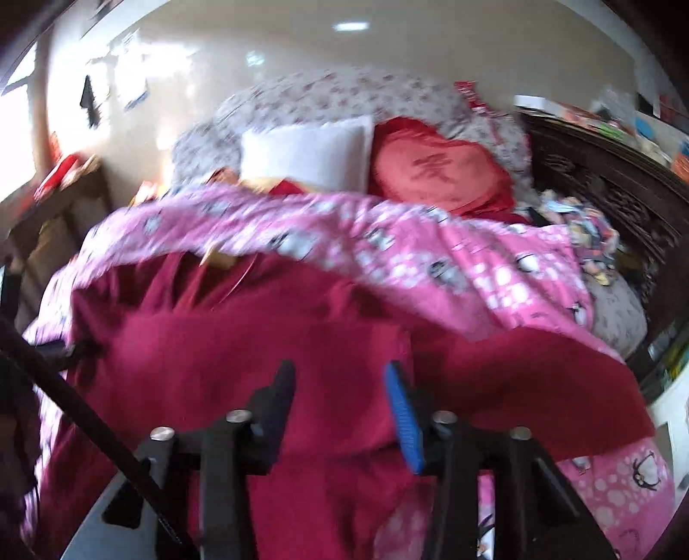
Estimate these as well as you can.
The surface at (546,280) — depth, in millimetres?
312
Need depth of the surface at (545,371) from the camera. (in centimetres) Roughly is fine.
15
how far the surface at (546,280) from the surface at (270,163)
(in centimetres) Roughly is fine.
71
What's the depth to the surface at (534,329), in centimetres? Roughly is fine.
16
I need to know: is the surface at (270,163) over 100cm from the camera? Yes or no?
No.
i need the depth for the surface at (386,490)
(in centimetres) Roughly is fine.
12
